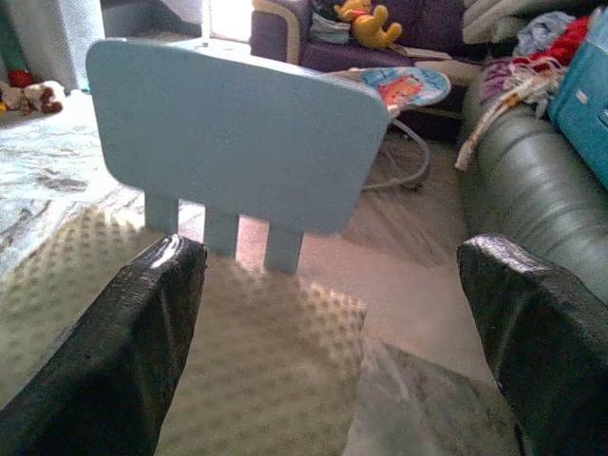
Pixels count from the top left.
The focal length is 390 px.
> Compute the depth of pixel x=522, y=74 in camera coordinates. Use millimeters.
1157 millimeters
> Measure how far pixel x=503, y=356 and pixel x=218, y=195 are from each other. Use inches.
18.3 inches
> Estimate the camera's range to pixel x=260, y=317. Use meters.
0.454 meters
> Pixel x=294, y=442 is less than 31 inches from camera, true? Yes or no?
yes
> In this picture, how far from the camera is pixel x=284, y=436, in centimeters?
35.8 centimeters
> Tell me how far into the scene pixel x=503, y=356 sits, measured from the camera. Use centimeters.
8.4 centimeters
